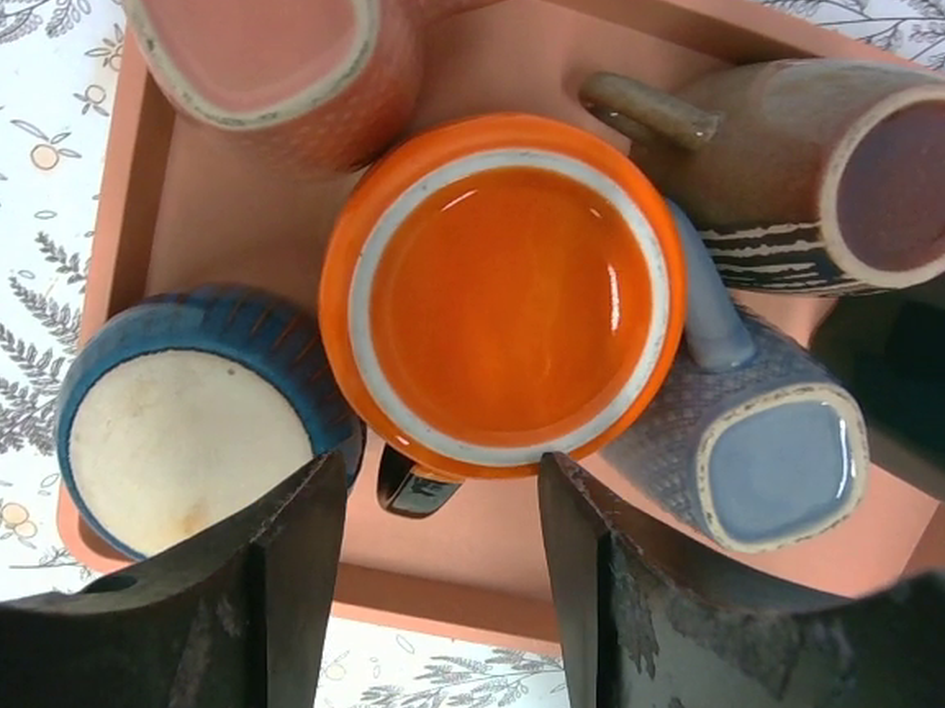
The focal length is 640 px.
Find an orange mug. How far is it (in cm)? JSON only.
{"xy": [505, 300], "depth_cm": 13.9}
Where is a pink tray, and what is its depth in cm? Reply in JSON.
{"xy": [472, 603], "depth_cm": 25.2}
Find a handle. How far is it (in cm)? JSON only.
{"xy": [406, 481], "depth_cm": 17.4}
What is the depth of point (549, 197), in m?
0.132
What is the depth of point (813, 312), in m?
0.235
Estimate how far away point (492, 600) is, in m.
0.257
